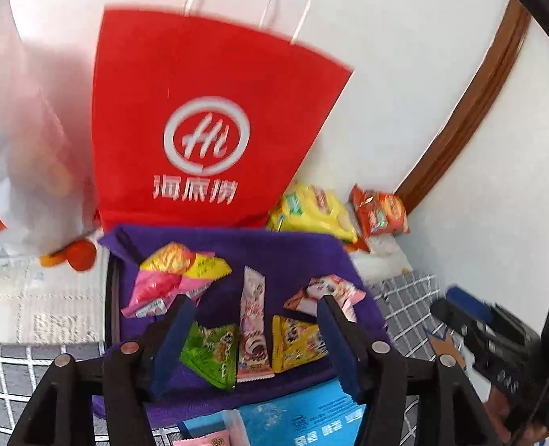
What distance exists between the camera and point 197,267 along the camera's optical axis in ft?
0.705

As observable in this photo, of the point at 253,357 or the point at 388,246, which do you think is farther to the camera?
the point at 388,246

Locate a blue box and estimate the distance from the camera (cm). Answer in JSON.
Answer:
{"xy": [299, 426], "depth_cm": 15.2}

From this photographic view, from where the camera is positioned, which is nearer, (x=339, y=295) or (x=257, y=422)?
(x=257, y=422)

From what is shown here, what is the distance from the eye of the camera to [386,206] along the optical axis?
553mm

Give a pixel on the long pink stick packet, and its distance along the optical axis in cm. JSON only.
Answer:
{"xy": [253, 326], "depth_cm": 24.2}

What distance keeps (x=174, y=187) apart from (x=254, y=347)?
0.190 meters

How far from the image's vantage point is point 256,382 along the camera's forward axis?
0.215m

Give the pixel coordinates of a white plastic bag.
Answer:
[0,159]

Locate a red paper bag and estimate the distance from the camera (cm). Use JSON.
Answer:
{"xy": [199, 119], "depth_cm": 20.4}

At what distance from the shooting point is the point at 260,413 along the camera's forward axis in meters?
0.153

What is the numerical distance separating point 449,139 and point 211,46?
23.61 inches

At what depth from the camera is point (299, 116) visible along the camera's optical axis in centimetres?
23.2

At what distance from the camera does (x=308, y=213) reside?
0.401m

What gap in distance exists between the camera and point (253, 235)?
1.083 feet

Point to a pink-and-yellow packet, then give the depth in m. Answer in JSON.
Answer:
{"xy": [171, 278], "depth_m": 0.201}

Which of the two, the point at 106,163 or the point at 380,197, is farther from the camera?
the point at 380,197

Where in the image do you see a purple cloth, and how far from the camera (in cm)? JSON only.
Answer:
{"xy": [279, 250], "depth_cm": 35.4}

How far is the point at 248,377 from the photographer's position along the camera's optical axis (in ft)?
0.699

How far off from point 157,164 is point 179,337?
7.45 inches

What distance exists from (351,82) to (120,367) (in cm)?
43.0

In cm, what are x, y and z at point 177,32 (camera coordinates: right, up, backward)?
(-6.9, 14.7, -13.4)

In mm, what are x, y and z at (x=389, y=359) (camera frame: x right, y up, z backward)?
(40, -45, -66)
